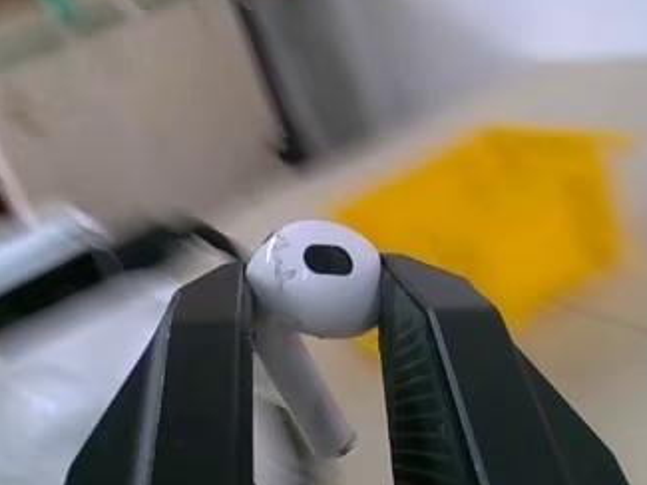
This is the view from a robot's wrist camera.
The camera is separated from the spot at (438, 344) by 7.5 centimeters.
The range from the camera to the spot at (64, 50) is 101.6 centimeters.
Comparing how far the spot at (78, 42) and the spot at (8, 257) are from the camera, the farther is the spot at (78, 42).
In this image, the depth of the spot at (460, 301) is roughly 8.1 centimeters.
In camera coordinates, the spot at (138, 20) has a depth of 105.3 centimeters.
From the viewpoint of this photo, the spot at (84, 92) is 104.2 centimeters away.
